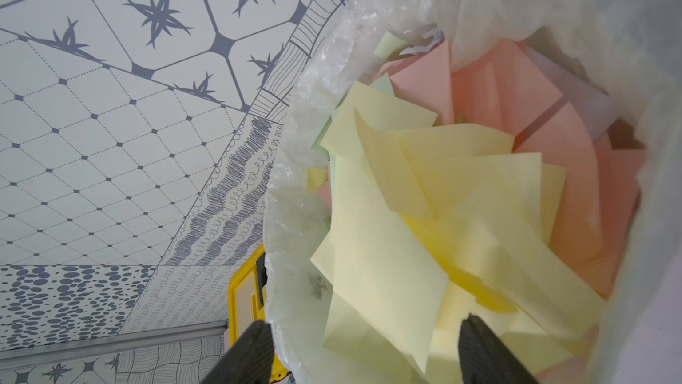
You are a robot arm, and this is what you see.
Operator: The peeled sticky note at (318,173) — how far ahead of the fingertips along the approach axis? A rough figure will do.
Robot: 16 cm.
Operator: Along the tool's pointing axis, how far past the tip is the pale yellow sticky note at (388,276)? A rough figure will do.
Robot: 3 cm.
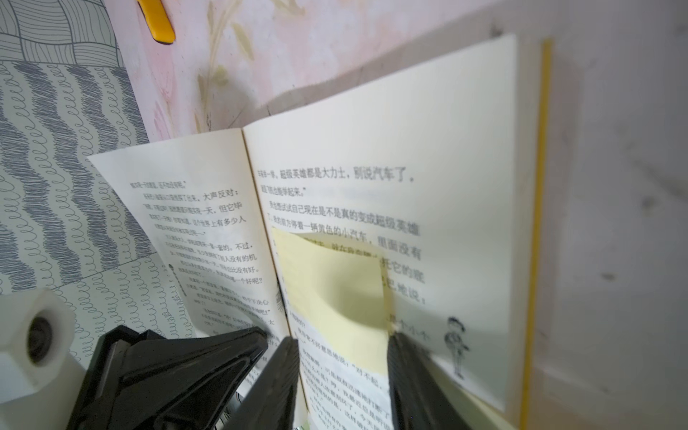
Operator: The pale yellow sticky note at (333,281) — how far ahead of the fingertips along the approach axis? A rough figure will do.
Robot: 2 cm.
